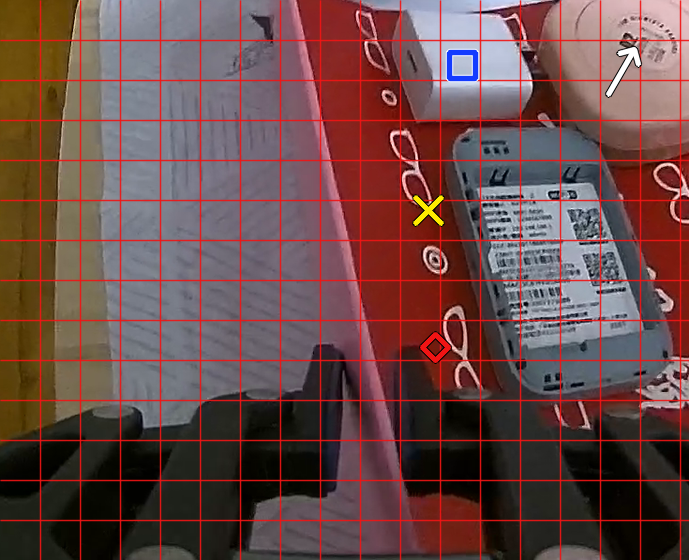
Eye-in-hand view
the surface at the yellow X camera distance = 23.3 cm
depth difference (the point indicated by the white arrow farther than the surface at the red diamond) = 3.5 cm
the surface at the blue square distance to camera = 24.2 cm
